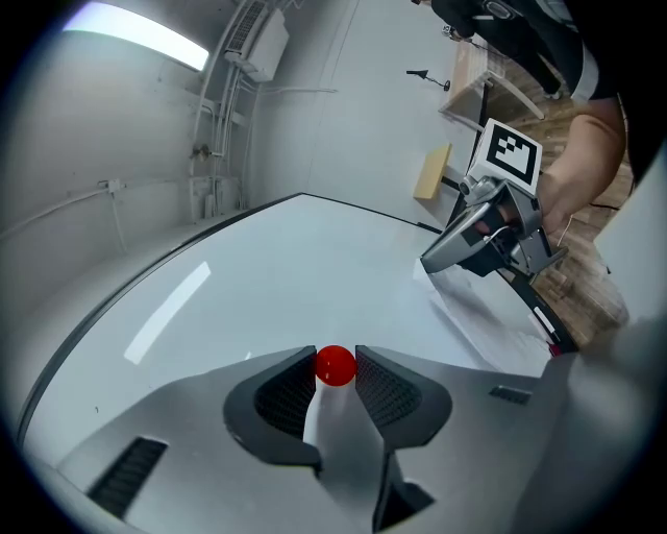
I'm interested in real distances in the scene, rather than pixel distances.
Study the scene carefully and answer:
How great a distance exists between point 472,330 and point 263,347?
0.849 ft

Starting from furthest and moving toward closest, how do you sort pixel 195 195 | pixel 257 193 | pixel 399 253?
pixel 257 193 → pixel 195 195 → pixel 399 253

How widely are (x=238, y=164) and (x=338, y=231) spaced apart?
7.634 ft

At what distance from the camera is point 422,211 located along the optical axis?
195.3 cm

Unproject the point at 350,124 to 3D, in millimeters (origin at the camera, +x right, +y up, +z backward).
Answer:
(214, 1793, -1567)

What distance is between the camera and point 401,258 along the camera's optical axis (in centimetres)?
31.5

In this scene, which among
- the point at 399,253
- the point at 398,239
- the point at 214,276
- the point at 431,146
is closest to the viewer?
the point at 214,276

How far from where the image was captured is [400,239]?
1.405ft

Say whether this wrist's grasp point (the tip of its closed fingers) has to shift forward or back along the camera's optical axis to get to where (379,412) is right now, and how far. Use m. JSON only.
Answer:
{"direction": "back", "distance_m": 0.034}

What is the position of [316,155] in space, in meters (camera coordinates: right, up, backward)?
(-0.224, 1.460, -1.797)

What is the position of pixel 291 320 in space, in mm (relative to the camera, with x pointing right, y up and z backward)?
(-39, -49, -139)

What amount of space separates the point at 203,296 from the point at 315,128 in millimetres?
2355

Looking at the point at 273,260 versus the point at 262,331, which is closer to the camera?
the point at 262,331

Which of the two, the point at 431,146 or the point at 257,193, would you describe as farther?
the point at 257,193

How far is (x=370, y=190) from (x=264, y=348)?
85.96 inches

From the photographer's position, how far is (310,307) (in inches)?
6.22

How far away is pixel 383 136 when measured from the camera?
1583 millimetres

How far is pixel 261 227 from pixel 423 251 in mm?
398

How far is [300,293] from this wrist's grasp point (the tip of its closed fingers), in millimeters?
79

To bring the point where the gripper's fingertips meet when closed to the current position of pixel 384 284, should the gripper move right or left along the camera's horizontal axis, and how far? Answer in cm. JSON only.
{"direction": "right", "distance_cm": 6.4}

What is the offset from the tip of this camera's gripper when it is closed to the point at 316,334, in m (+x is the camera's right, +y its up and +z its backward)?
(-0.023, -0.006, -0.024)

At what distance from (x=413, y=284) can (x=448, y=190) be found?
89.73 inches

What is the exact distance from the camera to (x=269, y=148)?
177.7 cm

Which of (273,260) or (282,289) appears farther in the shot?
(273,260)

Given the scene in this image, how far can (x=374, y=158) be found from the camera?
1728mm

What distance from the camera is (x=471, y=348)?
0.481 feet

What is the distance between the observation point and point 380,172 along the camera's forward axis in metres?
1.803
